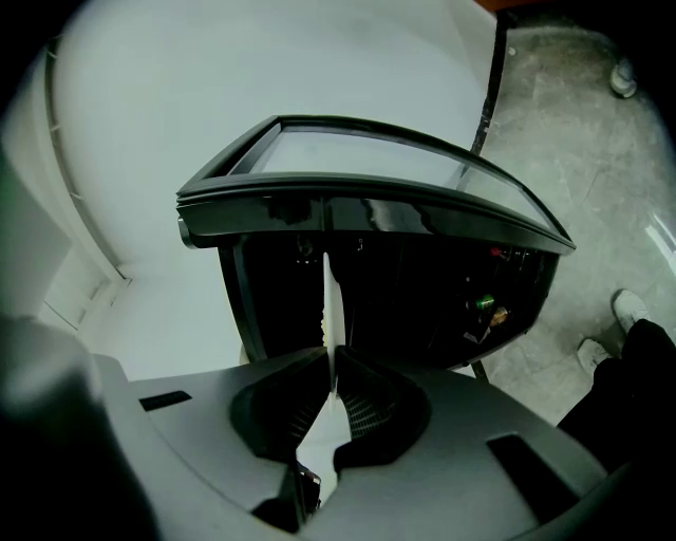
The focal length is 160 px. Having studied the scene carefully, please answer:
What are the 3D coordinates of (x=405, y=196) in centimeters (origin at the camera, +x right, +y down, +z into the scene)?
(5.5, -5.8, 11.6)

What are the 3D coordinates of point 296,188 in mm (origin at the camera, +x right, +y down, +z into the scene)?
(-29, -57, 105)

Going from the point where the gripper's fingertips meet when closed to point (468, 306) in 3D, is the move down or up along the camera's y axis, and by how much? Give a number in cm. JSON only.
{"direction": "down", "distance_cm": 9.5}

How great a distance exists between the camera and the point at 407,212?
13.0 centimetres

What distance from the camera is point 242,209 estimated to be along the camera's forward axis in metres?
0.111

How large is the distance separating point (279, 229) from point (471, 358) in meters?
0.567

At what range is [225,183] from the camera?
0.095m

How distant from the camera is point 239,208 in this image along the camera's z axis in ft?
0.360

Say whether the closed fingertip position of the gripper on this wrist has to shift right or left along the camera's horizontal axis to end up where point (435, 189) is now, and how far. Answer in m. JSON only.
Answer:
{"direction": "right", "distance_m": 0.091}

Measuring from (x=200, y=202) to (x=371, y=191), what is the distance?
134 millimetres

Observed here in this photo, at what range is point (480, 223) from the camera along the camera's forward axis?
145mm

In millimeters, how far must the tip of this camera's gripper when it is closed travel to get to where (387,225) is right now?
111

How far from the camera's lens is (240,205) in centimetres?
10.8

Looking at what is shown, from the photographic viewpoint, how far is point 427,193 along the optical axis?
4.57 inches

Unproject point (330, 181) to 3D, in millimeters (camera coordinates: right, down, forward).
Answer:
(-5, -62, 105)

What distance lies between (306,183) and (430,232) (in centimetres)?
12.8

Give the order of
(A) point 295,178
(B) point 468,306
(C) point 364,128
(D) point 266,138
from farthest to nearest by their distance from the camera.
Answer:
(B) point 468,306 > (C) point 364,128 > (D) point 266,138 > (A) point 295,178

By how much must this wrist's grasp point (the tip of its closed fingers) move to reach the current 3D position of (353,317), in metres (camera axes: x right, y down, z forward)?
(0.034, 0.029, 0.154)

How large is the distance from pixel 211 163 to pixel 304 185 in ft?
0.379

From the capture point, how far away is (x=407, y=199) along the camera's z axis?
11.9 centimetres

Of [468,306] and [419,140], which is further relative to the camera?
[468,306]

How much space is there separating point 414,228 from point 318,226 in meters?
0.092

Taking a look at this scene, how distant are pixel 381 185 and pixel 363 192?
1.5 cm

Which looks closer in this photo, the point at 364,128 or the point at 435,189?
the point at 435,189

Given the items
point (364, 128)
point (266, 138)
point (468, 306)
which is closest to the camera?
point (266, 138)

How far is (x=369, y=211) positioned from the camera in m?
0.127
